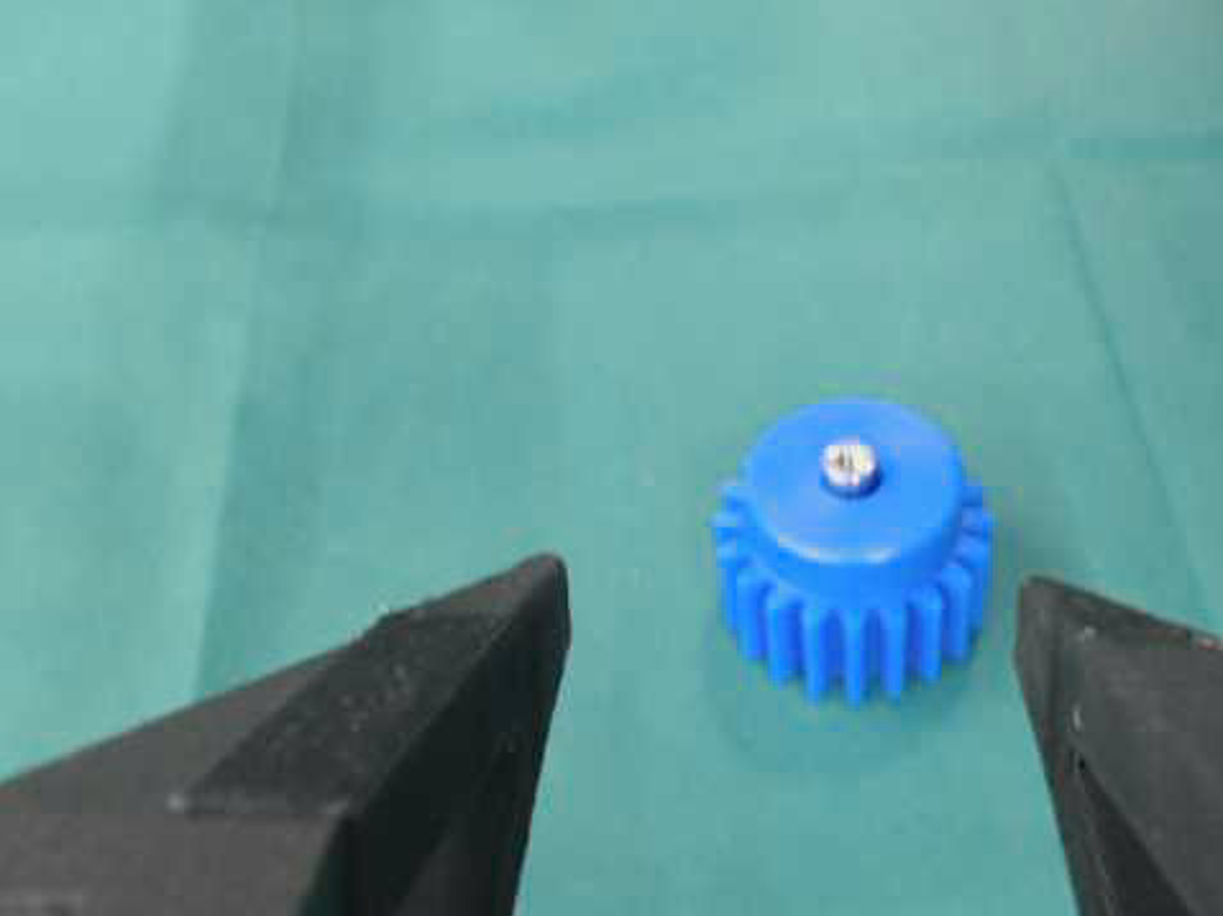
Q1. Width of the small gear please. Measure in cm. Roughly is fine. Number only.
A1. 6

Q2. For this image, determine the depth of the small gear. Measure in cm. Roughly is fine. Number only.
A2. 36

